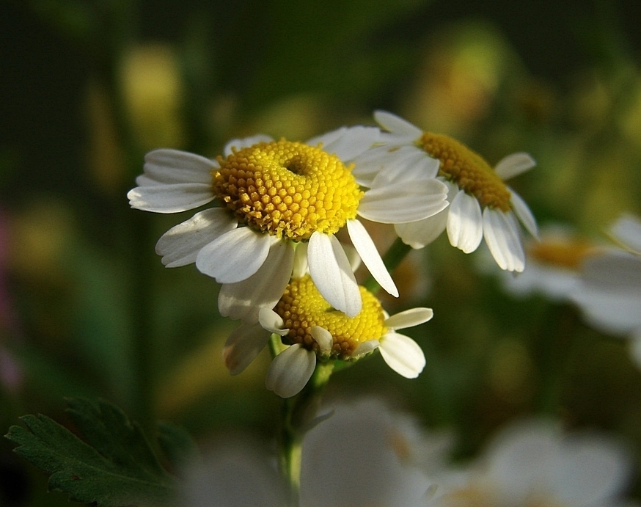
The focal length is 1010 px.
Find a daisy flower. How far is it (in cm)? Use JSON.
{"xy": [277, 214], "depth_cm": 5.7}
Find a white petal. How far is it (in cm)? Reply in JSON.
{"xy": [170, 197], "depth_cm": 5.8}
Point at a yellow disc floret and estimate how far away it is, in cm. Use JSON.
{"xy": [287, 189], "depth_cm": 5.8}
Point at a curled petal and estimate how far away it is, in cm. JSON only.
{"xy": [333, 274], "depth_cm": 5.5}
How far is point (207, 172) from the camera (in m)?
0.061
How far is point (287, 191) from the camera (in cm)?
5.8
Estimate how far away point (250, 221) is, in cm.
5.7
